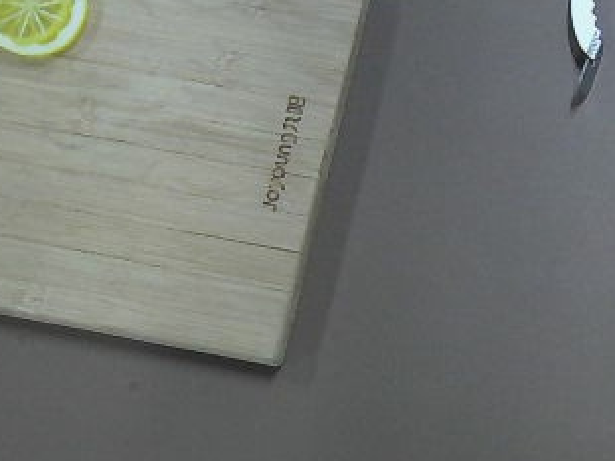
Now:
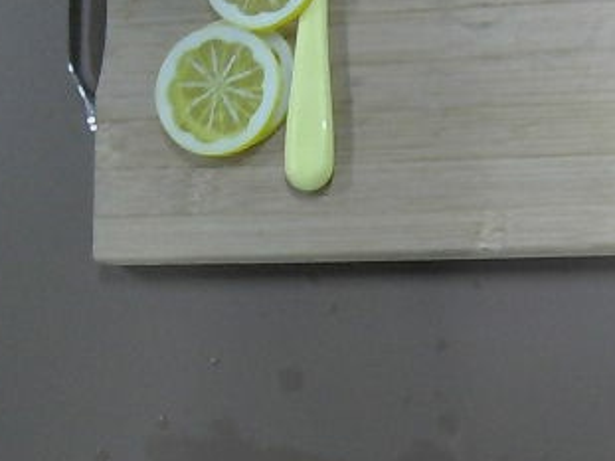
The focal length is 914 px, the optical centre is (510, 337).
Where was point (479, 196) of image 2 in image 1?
[29, 271]
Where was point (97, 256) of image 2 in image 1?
out of view
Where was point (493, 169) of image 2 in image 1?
[46, 253]
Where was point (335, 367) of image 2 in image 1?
out of view
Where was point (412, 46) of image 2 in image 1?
[14, 149]
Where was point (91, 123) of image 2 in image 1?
out of view
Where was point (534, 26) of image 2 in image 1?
[106, 157]
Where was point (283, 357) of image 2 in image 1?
out of view
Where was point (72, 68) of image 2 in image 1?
out of view
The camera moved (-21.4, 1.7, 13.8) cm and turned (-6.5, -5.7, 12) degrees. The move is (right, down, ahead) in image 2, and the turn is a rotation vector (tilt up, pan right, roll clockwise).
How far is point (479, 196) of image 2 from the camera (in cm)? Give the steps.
Same point in image 1: (29, 271)
Lens distortion: small
With the camera's turn undone = (29, 271) rotated by (6.5, 5.7, -12) degrees = (122, 261)
Parallax in x = 122 - 479 = -357 px
Pixels from centre = 122 - 510 = -388 px
Depth = (focal length * move right - pixels from centre * move ahead) / parallax = (914 * (-21.4) - (-388) * 13.8) / (-357) = (-19559.6 - (-5354.4)) / (-357) = -14205.2 / (-357) = 39.8 cm
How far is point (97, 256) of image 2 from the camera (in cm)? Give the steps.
Same point in image 1: out of view, so can't triangulate
Depth: about 42.2 cm
